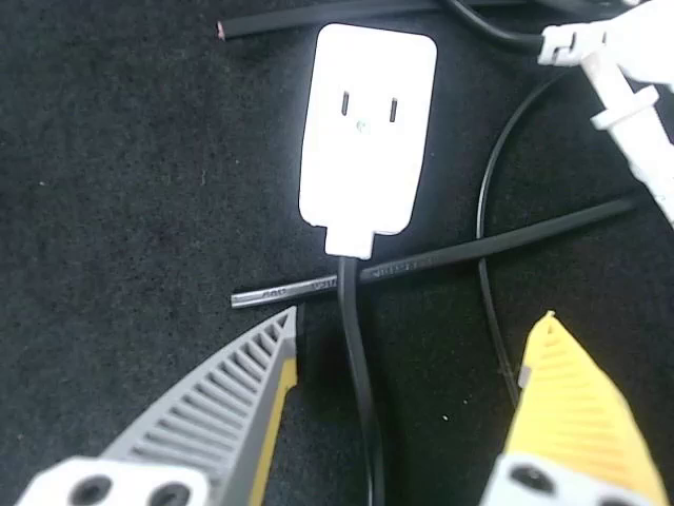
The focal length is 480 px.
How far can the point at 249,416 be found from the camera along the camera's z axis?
9.1cm

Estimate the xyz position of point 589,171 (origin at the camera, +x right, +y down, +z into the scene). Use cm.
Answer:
(7.6, -2.2, 13.8)

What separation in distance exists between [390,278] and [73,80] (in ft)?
0.352

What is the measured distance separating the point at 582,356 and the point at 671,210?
0.056 meters

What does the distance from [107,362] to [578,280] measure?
0.437 feet

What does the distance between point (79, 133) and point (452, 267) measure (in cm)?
11.3

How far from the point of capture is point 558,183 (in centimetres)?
13.8

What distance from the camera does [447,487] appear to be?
5.16 inches

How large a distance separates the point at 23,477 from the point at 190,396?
0.245 ft

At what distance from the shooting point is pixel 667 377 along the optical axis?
0.134 m

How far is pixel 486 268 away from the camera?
0.443 ft

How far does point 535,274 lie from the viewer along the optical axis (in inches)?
5.34

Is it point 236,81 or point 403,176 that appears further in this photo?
point 236,81

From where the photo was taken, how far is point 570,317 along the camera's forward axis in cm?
13.5

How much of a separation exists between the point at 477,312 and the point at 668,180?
6.1 cm

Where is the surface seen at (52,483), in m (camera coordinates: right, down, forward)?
(-0.039, 0.034, 0.068)

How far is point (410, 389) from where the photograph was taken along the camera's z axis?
133 mm

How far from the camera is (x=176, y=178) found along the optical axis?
0.448ft

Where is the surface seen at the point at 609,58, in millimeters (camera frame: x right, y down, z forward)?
(74, -49, 125)
